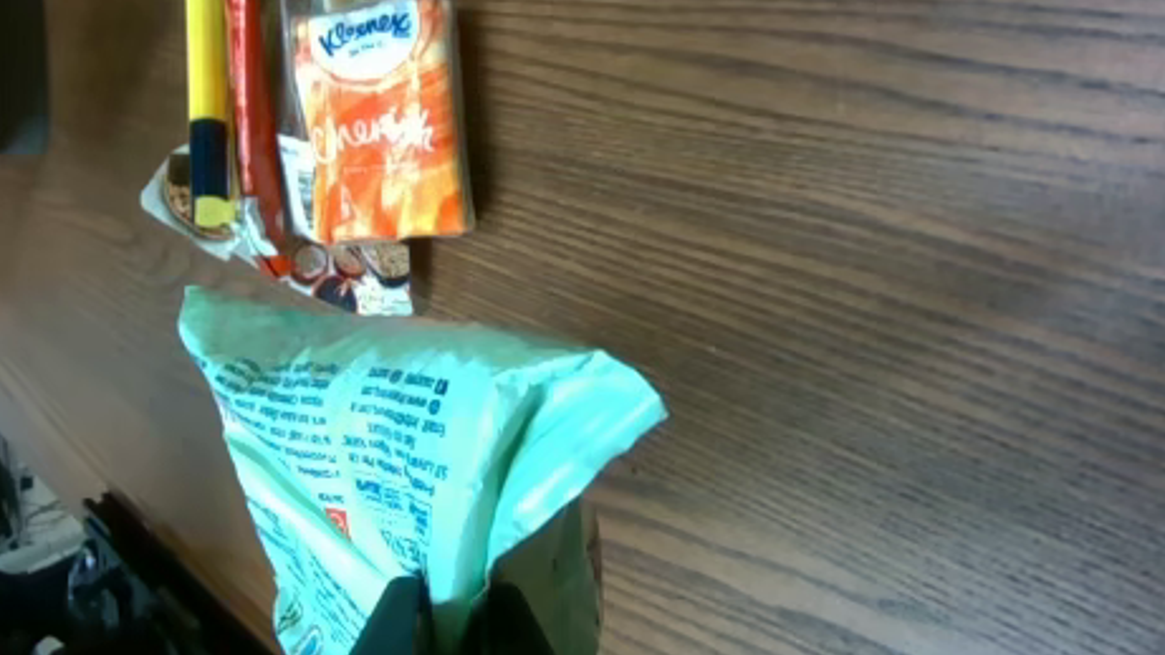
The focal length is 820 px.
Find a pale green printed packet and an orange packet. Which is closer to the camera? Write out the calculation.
Pale green printed packet: at (425, 431), depth ≈ 9.6 cm
Orange packet: at (375, 51), depth ≈ 25.4 cm
Compare the depths: 9.6 < 25.4
Closer to the camera: pale green printed packet
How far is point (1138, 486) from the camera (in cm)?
16.5
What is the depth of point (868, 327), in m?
0.198
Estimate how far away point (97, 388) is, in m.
0.564
